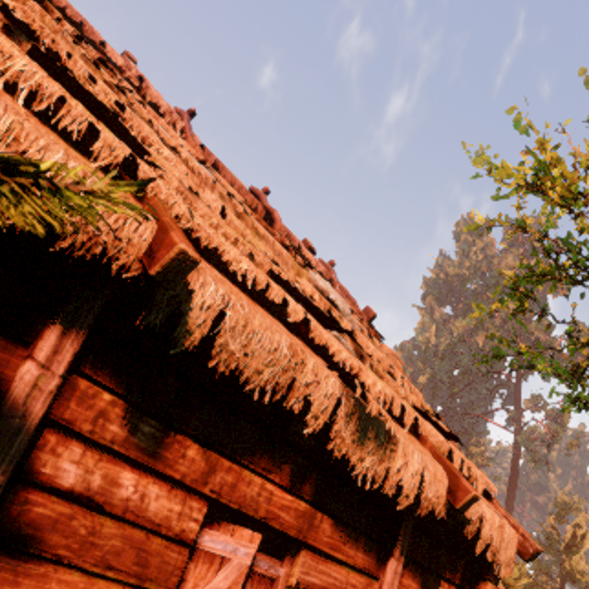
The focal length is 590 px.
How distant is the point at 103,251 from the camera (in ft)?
13.5

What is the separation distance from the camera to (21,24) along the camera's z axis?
5.36m

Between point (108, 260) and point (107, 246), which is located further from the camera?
point (108, 260)

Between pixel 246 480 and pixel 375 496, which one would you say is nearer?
pixel 246 480

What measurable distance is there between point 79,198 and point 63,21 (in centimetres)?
713

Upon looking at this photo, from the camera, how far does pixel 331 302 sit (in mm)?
8180

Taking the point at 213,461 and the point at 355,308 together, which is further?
the point at 355,308

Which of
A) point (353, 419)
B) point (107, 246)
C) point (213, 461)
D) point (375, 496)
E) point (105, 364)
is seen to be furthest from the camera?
point (375, 496)

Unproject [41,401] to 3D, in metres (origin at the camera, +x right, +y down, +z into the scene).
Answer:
(-1.47, 0.66, 3.66)

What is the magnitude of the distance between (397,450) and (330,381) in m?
1.12

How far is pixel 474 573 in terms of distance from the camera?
6842 millimetres

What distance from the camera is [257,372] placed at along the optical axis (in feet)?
14.8

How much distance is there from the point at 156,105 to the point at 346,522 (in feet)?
22.0

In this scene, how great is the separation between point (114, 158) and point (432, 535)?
5061 mm

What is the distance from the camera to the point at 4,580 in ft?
11.2

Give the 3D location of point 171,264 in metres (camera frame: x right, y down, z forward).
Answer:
(-0.71, -0.15, 3.72)

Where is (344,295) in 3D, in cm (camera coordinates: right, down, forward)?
(102, 7, 1139)

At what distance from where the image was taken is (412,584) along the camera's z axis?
6.00 meters

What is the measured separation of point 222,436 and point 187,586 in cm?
115

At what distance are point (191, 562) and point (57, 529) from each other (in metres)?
1.13

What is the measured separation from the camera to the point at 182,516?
4.24 m

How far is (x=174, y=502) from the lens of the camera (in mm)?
4219

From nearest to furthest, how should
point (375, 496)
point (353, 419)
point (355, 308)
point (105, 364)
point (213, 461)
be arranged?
point (105, 364), point (213, 461), point (353, 419), point (375, 496), point (355, 308)
